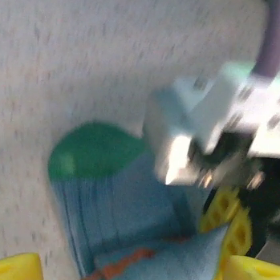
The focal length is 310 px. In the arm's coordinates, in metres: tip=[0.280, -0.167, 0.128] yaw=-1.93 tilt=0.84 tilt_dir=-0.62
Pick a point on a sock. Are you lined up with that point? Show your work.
Sock: pixel (111, 221)
Spot straight below the gripper: (82, 267)
Error right in the picture ≈ 0.017 m
Error up in the picture ≈ 0.029 m
Picture right, in the arm's axes = (cos(yaw), sin(yaw)) = (cos(-1.93), sin(-1.93)) = (-0.352, -0.936)
Picture up, in the arm's axes = (-sin(yaw), cos(yaw)) = (0.936, -0.352)
Move = error right × picture right + error up × picture up = 0.017 × (-0.352, -0.936) + 0.029 × (0.936, -0.352) = (0.021, -0.026) m
Goal = tip + move = (0.280, -0.167) + (0.021, -0.026) = (0.301, -0.193) m
Distance to move = √(0.021² + (-0.026)²) = 0.033 m
Lined up (within 0.02 m)? 0.033 ≥ 0.02, so no
